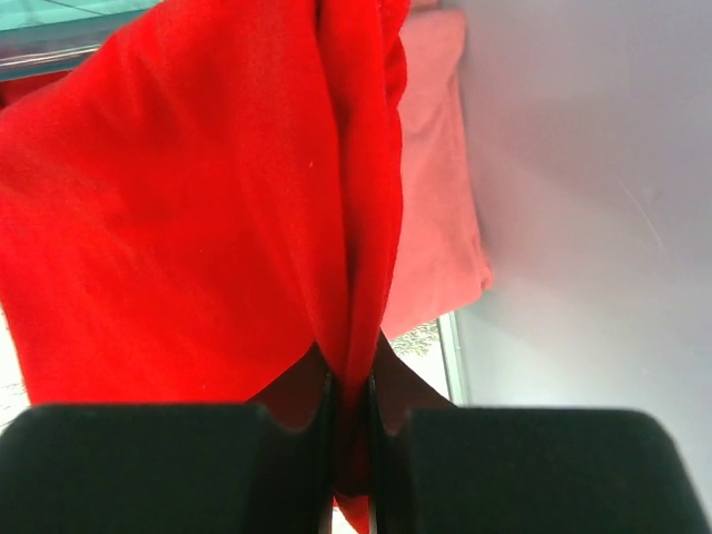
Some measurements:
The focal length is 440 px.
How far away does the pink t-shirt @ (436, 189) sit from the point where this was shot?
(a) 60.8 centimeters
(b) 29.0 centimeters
b

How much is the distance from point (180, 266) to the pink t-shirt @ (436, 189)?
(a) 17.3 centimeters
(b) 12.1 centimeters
a

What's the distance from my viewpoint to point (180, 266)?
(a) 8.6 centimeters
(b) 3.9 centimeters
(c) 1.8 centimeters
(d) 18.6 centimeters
d

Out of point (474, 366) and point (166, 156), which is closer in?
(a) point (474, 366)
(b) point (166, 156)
b

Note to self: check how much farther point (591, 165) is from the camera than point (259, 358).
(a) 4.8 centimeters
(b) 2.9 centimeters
b

